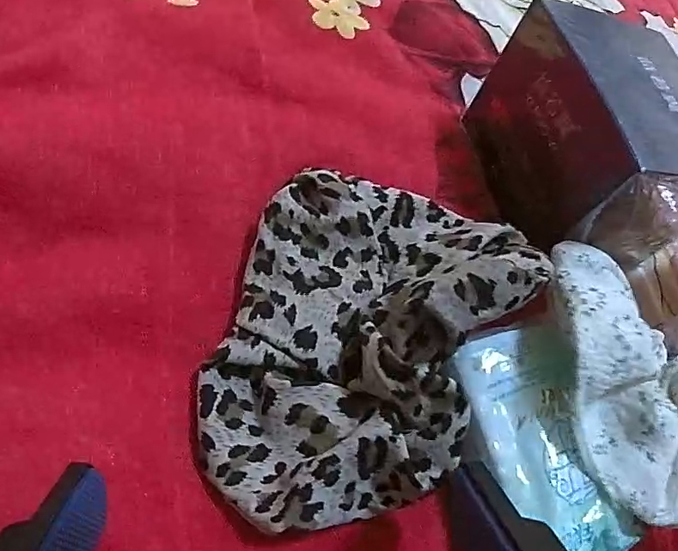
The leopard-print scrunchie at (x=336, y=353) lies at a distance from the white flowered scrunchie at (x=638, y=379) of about 3.3 inches.
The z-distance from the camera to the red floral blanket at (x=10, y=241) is 5.0 inches.
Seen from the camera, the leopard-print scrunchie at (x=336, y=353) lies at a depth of 5.3 inches.
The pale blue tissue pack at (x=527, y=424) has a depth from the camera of 5.0 inches.
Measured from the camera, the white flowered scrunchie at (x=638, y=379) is 4.9 inches away.
